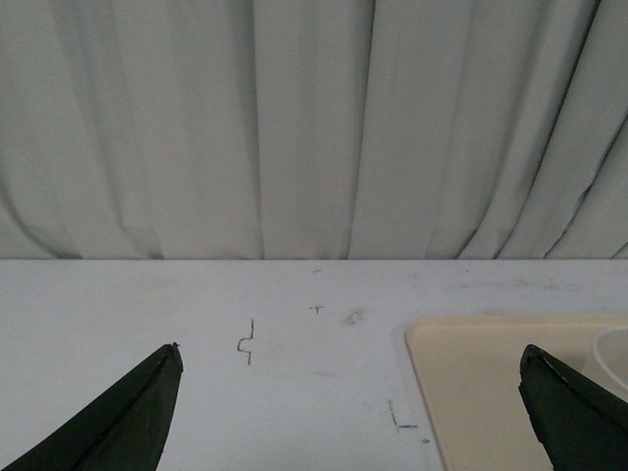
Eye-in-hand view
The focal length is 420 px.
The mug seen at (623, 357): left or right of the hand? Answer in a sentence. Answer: The lateral correction needed for the mug seen at (623, 357) is to the right.
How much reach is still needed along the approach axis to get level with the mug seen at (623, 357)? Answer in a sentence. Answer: In the pointing direction, the distance still to close between the jaws and the mug seen at (623, 357) is 19.6 centimetres.
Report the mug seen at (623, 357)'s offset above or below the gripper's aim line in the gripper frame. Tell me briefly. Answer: Go 19.6 centimetres down.
